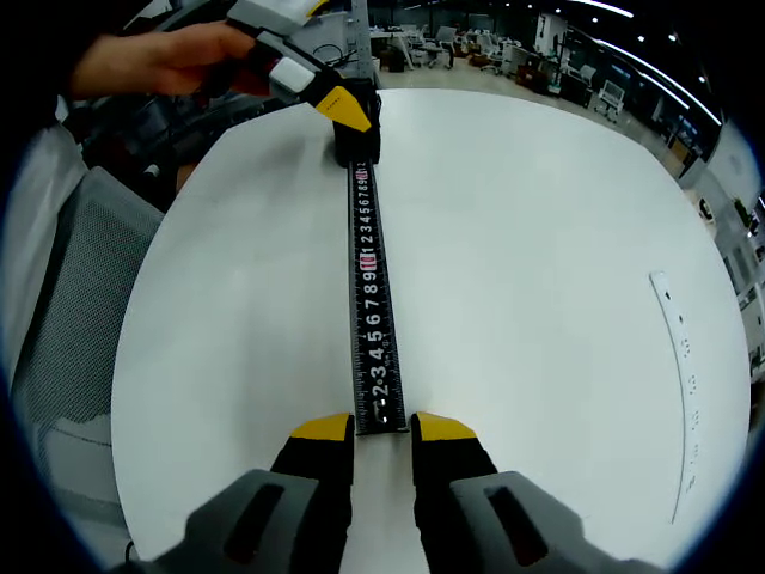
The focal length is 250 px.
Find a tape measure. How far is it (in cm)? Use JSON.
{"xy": [378, 394], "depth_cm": 12.0}
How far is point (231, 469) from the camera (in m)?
0.111
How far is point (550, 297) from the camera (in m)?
0.157
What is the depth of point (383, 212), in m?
0.198
